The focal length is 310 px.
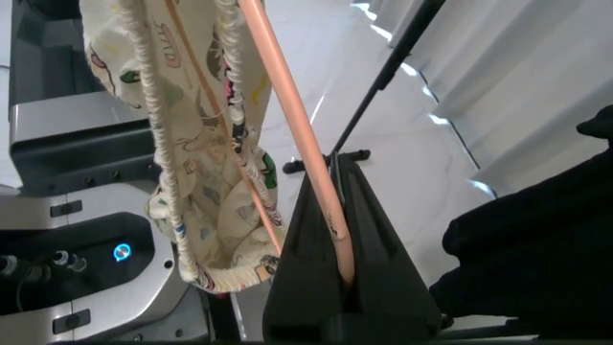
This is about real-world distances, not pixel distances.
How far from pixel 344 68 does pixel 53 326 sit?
160.9cm

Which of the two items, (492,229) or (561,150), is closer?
(492,229)

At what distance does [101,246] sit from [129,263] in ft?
0.120

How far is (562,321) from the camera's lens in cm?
46.5

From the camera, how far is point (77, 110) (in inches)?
13.34

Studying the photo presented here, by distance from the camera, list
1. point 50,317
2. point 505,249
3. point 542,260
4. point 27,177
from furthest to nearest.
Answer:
point 505,249, point 542,260, point 27,177, point 50,317

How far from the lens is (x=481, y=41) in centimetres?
137.3

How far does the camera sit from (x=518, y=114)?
51.73 inches

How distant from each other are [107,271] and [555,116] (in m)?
1.461

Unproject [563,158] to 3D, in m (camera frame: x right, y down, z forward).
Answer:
(1.013, -0.054, 1.184)

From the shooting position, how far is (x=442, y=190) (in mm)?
1427

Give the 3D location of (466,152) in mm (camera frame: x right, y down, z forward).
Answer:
(840, -101, 1579)

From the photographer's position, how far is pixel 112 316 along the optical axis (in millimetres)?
267

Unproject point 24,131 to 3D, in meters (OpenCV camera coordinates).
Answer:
(-0.292, -0.043, 0.319)

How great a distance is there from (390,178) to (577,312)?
953 millimetres

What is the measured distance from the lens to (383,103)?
1.602 metres

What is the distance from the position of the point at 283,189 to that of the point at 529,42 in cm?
113.7

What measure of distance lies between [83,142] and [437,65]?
1.738m

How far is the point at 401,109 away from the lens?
1.620 m

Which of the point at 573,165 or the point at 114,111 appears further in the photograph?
the point at 573,165

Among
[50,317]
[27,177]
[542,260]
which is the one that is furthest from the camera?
[542,260]

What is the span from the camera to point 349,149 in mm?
1399

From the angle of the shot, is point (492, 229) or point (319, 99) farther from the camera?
point (319, 99)
